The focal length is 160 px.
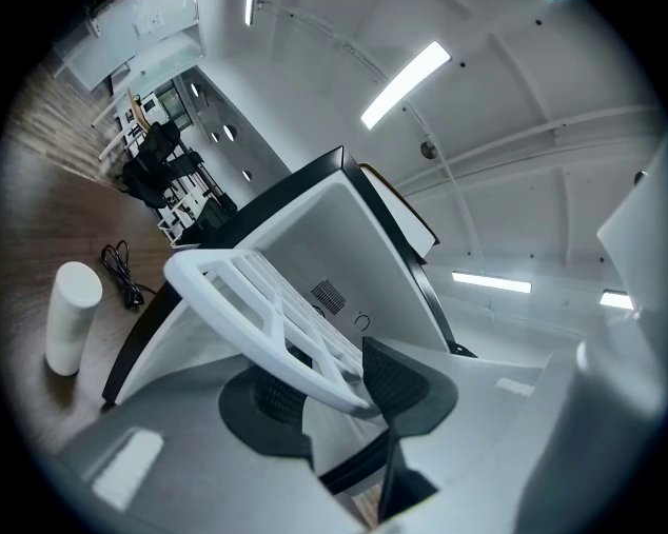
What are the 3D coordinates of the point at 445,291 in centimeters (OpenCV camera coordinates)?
(248.1, 55.2, 310.4)

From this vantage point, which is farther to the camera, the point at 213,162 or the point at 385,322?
the point at 213,162

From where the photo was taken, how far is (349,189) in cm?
15.0

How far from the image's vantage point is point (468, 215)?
1604mm

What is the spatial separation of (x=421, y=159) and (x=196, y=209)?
3.222 m

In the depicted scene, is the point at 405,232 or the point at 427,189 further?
the point at 427,189

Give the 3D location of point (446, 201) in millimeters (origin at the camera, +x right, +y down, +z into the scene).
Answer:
(1678, -976, 1978)

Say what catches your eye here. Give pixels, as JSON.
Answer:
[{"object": "black cable", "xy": [124, 276]}]

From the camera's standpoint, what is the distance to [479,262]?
2.113 meters

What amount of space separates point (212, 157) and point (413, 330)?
14.908 ft

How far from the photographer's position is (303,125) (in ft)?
7.309

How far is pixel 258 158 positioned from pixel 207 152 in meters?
1.462

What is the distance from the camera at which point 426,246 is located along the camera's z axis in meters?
0.193

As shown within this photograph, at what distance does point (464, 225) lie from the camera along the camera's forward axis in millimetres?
2011

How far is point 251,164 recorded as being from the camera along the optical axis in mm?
2737

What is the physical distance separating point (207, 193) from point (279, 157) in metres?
1.300

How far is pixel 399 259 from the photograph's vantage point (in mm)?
179

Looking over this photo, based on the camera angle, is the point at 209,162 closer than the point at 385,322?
No
